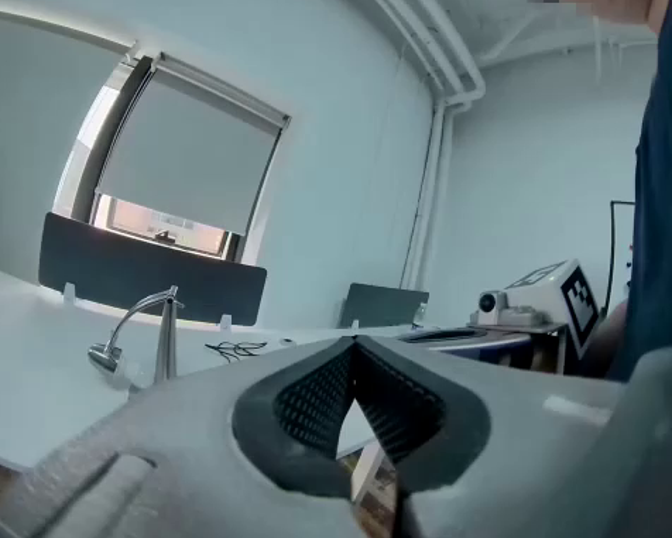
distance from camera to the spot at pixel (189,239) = 116 cm.
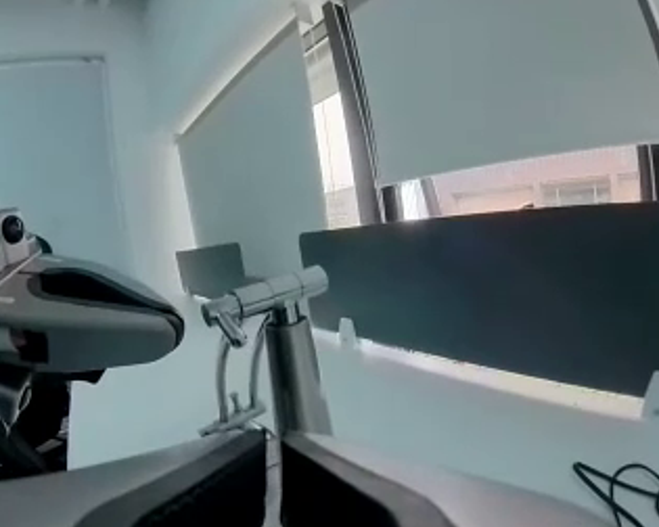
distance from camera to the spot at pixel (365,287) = 64 cm.
